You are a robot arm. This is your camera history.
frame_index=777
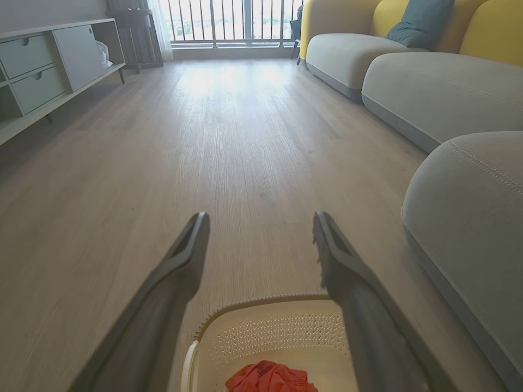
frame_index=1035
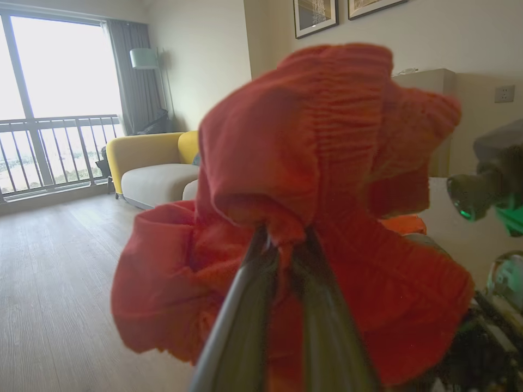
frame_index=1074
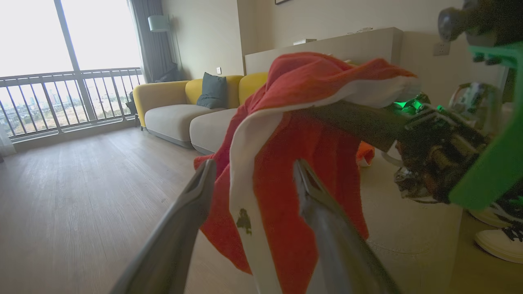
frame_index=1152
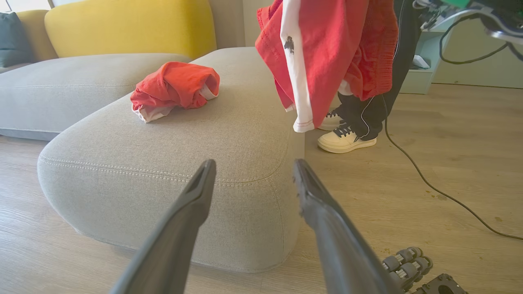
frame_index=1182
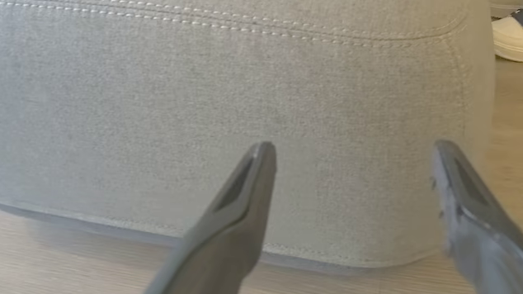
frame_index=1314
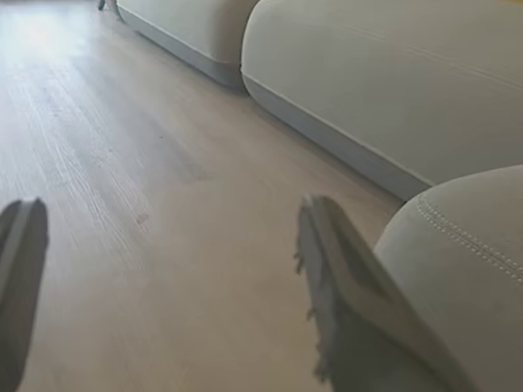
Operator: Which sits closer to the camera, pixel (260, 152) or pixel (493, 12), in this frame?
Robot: pixel (493, 12)
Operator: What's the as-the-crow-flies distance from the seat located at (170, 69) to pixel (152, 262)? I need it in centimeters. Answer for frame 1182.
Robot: 32.8
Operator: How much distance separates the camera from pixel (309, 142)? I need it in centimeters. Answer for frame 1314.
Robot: 164.5
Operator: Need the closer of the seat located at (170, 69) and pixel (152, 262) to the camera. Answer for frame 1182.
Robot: seat located at (170, 69)
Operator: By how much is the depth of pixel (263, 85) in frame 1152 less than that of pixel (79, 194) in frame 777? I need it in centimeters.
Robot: 42.4
